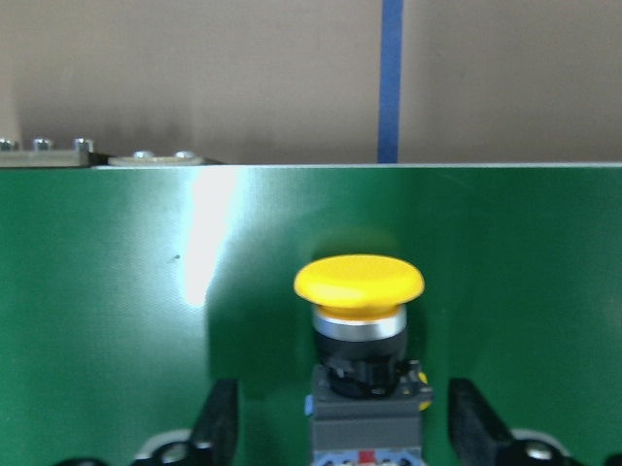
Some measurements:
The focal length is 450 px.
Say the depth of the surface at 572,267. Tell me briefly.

Close to 15.8 centimeters.

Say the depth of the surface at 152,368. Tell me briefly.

Close to 16.5 centimeters.

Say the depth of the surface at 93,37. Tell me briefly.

Close to 21.5 centimeters.

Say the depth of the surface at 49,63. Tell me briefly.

Close to 21.7 centimeters.

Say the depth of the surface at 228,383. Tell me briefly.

Close to 14.5 centimeters.

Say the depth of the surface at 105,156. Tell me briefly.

Close to 16.5 centimeters.

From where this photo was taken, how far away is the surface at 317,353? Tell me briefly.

14.7 centimeters.

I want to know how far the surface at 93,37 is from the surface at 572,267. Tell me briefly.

About 23.1 centimeters apart.

